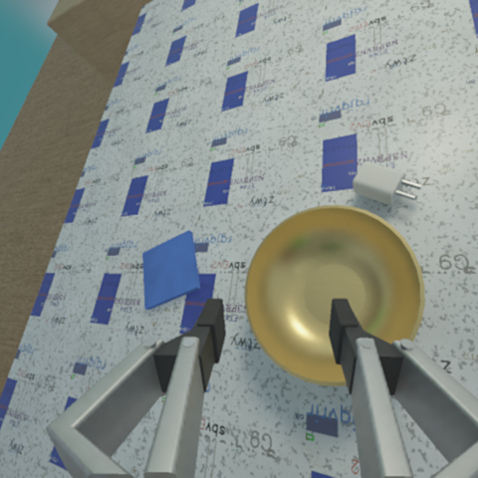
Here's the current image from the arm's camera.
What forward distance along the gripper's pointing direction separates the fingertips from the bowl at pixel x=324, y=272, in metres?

0.144 metres

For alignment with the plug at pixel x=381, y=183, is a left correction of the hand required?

No

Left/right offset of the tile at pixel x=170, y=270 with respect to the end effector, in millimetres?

145 millimetres to the left

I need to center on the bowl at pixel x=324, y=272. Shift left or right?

Right

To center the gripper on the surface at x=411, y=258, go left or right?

Right

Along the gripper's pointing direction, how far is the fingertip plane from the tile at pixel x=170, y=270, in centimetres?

21.3 centimetres

